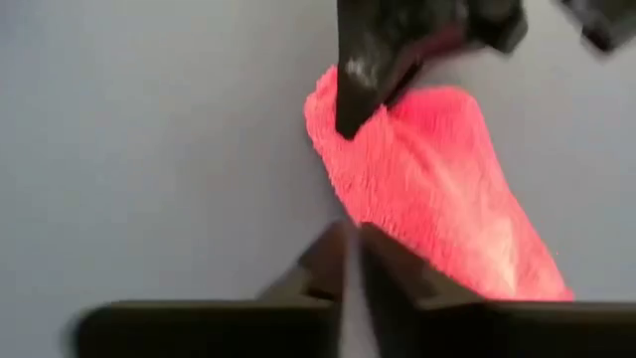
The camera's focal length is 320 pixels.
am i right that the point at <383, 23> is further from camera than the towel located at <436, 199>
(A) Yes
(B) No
(B)
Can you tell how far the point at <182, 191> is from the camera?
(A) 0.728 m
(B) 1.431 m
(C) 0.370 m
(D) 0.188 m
(D)
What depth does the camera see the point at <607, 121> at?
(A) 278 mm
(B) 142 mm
(A)
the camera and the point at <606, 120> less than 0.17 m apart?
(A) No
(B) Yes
(A)
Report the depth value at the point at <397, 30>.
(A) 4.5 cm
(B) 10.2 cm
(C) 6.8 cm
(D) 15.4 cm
(D)
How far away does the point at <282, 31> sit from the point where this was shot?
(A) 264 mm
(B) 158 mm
(A)
